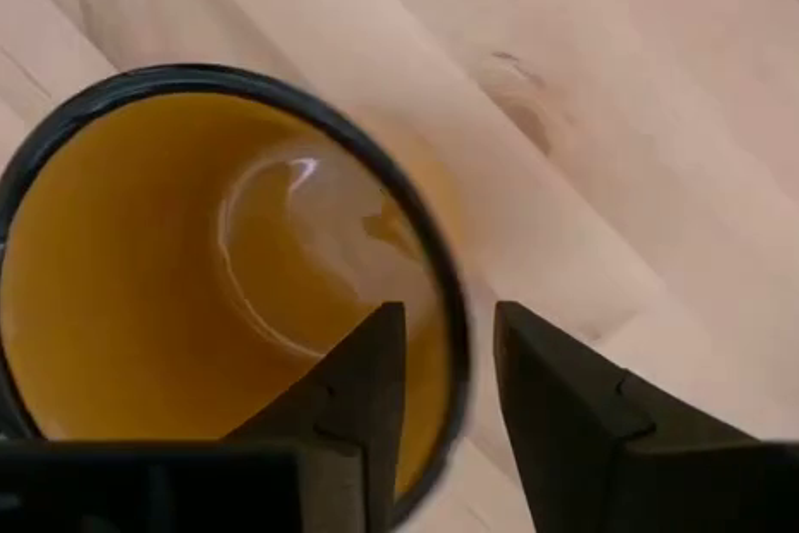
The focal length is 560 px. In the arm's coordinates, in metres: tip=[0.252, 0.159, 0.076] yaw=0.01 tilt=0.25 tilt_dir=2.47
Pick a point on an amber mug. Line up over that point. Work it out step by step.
Amber mug: at (208, 226)
Spot straight below the gripper: (462, 323)
Gap right in the picture ~ -0.086 m
Gap up in the picture ~ 0.005 m
Picture right, in the arm's axes = (cos(yaw), sin(yaw)) = (cos(0.01), sin(0.01)) = (1.000, 0.010)
Picture up, in the arm's axes = (-sin(yaw), cos(yaw)) = (-0.010, 1.000)
Move = gap right * picture right + gap up * picture up = -0.086 * (1.000, 0.010) + 0.005 * (-0.010, 1.000) = (-0.086, 0.004) m
New position = tip + move = (0.252, 0.159) + (-0.086, 0.004) = (0.166, 0.163) m
Length of the move = sqrt((-0.086)**2 + 0.004**2) = 0.086 m
Lined up before moving (within 0.02 m)? 0.086 >= 0.02, so no
